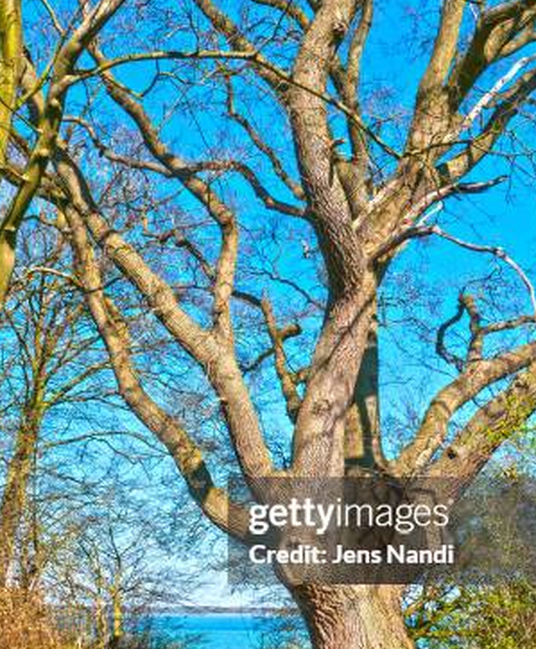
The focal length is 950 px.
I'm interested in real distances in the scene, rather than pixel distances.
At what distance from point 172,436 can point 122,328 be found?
1.39 m

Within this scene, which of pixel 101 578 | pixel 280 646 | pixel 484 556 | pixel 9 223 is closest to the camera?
pixel 9 223

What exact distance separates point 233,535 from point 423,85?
5.59 m

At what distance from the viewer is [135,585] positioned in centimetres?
1471

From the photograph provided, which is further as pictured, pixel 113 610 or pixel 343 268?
pixel 113 610

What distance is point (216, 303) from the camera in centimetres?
1113

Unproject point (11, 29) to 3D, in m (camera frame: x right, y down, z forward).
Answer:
(-1.25, -1.44, 4.64)

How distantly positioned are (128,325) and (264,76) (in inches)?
151

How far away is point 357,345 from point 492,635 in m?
3.32

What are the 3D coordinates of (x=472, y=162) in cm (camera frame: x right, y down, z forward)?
(230, -182, 1091)

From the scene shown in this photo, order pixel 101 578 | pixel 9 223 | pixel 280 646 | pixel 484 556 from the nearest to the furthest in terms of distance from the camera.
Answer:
pixel 9 223 < pixel 484 556 < pixel 101 578 < pixel 280 646

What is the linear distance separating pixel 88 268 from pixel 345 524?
399 cm

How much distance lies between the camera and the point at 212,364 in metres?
10.6

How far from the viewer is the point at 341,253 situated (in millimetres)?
10083

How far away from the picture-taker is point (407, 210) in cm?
1055

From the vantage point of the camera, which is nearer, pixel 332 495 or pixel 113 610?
pixel 332 495

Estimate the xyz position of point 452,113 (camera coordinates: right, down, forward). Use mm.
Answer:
(2084, -2381, 10959)

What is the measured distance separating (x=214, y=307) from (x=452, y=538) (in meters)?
3.90

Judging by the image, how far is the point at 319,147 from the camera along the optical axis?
997 centimetres

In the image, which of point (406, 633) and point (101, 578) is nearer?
point (406, 633)

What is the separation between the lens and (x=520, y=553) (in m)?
7.70

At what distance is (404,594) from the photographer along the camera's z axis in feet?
36.8

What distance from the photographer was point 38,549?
1057 cm
